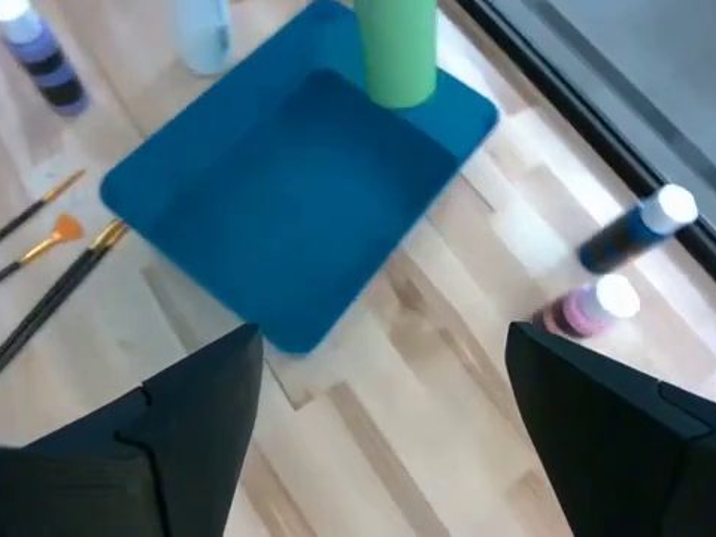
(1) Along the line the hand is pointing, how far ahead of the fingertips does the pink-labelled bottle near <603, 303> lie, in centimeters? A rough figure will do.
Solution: 17 cm.
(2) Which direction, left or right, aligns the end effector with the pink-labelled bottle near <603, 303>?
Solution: Right.
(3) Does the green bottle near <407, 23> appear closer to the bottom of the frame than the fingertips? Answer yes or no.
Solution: No.
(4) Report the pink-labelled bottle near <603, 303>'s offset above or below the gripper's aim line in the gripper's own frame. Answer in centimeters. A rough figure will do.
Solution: Down by 7 cm.
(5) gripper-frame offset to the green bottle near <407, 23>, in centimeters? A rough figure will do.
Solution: Right by 2 cm, up by 9 cm, forward by 22 cm.
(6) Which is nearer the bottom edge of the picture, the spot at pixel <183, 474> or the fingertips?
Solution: The spot at pixel <183, 474>.
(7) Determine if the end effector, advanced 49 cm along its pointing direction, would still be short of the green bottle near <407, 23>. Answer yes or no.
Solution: No.
